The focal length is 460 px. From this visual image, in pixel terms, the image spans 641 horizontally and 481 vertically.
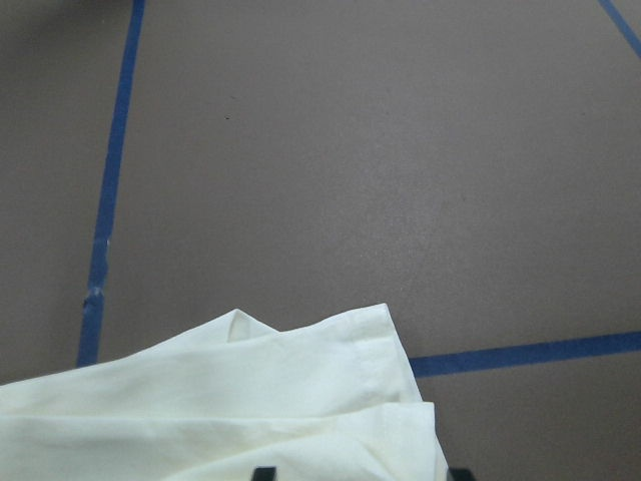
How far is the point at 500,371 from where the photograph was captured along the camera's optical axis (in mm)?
227

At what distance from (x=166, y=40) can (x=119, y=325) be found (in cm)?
24.2

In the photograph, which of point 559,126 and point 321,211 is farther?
point 559,126

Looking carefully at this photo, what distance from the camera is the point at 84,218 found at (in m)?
0.274

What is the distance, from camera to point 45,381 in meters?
0.218

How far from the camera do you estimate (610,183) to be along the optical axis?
29.3 centimetres

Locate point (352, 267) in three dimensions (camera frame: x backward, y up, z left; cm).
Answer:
(-25.8, -1.6, -1.7)

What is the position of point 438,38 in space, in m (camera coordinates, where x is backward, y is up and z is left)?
(-0.374, 0.162, -0.094)

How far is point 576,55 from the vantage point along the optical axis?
14.29 inches

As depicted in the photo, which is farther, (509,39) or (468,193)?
(509,39)

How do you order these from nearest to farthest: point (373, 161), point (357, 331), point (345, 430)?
point (345, 430) < point (357, 331) < point (373, 161)

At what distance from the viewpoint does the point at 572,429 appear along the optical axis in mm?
213

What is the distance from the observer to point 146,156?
301 mm

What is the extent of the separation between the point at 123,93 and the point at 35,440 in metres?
0.235

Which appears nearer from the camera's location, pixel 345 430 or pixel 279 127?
pixel 345 430

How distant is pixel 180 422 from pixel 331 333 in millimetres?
81

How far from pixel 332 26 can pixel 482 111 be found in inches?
5.71

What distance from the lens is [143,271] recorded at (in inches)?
10.05

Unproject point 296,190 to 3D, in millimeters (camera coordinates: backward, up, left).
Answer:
(-288, 30, 15)

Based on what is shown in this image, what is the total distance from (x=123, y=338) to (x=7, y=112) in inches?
7.97

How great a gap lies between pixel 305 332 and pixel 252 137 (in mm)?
144

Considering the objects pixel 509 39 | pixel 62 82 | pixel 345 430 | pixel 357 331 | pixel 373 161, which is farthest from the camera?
pixel 509 39

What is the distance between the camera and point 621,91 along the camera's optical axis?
1.118 ft
